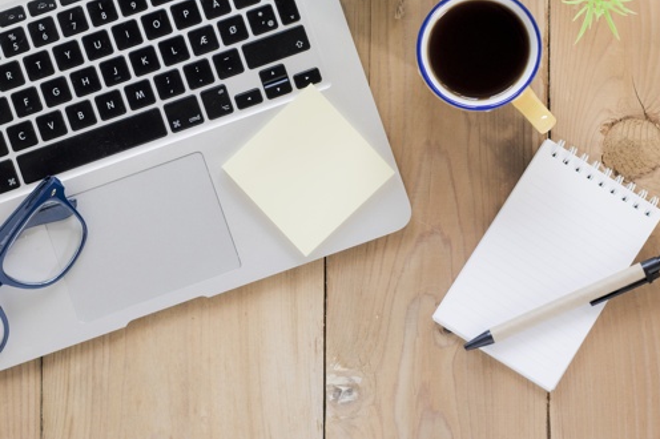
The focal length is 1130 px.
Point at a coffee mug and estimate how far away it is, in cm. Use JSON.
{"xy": [483, 53], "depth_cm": 66.4}
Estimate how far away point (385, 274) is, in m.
0.712
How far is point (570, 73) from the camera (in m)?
0.711
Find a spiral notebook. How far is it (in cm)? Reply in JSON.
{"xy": [548, 260], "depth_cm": 70.3}
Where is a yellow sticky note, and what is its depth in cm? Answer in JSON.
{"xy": [308, 169], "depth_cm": 68.3}
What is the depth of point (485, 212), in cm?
71.2
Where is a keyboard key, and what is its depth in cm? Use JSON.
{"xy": [92, 145], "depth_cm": 67.4}
